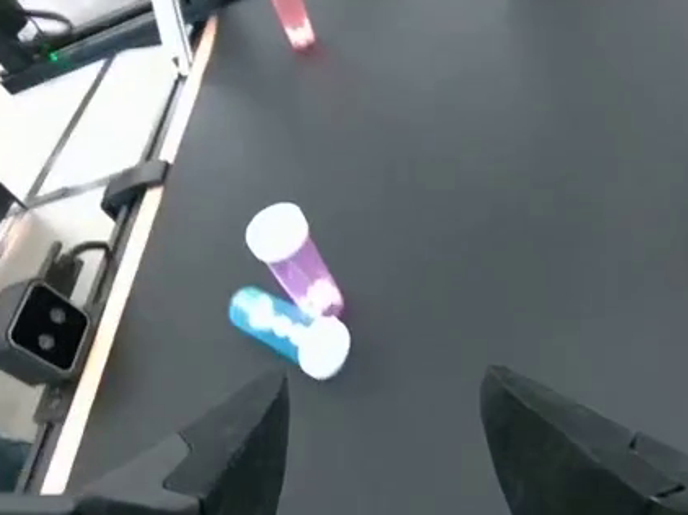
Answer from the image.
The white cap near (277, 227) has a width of 0.027 meters.
